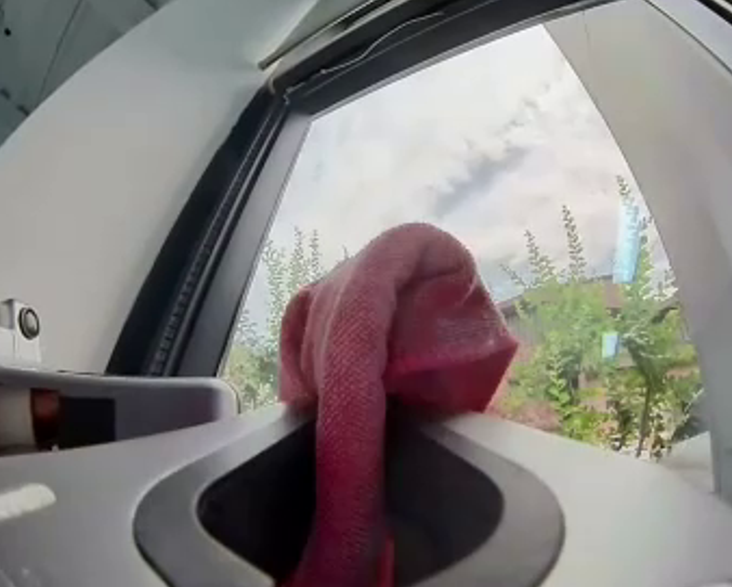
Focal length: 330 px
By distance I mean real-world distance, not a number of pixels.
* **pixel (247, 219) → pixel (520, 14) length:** 551 millimeters.
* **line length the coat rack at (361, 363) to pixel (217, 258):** Not in frame.
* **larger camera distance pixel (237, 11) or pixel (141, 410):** Pixel (237, 11).
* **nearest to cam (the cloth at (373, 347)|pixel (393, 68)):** The cloth at (373, 347).
